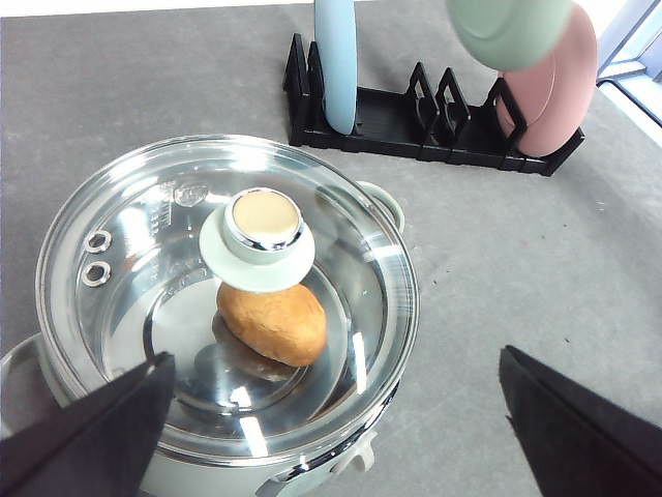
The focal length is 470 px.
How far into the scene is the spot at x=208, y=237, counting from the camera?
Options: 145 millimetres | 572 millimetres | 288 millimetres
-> 288 millimetres
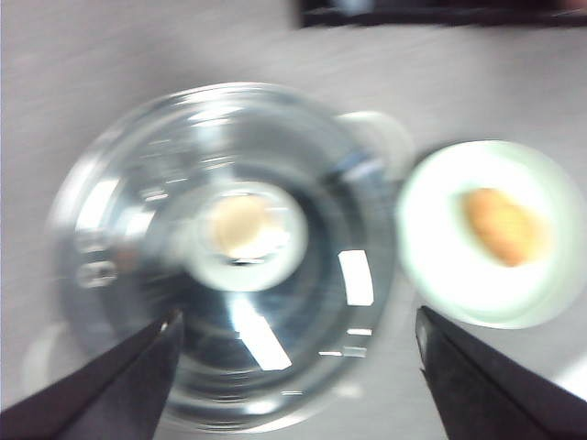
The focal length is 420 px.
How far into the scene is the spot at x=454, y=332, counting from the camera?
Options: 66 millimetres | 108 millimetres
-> 108 millimetres
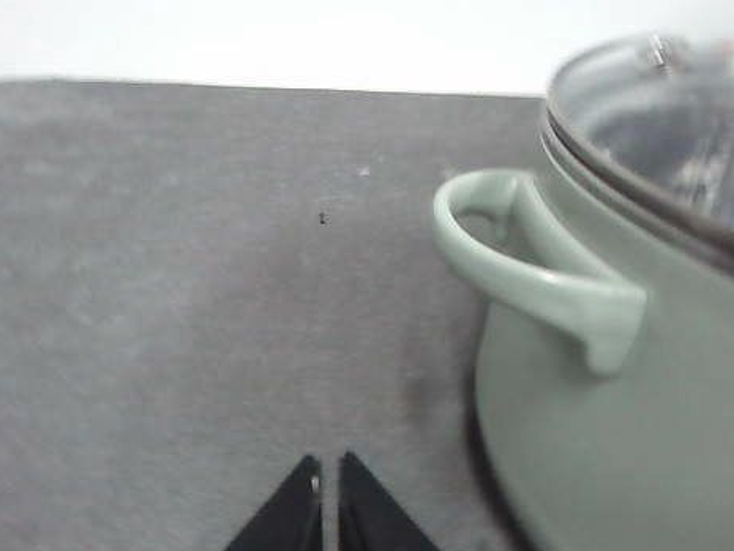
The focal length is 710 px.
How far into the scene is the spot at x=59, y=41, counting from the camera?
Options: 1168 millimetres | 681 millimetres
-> 681 millimetres
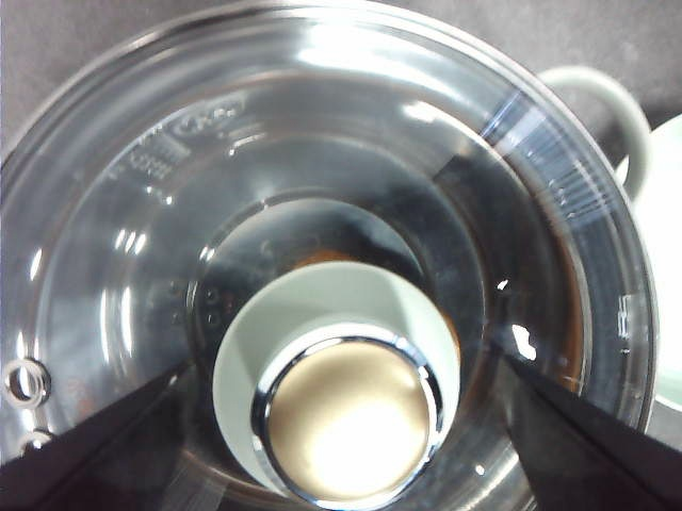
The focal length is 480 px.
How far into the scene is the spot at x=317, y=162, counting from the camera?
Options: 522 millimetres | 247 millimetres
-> 247 millimetres
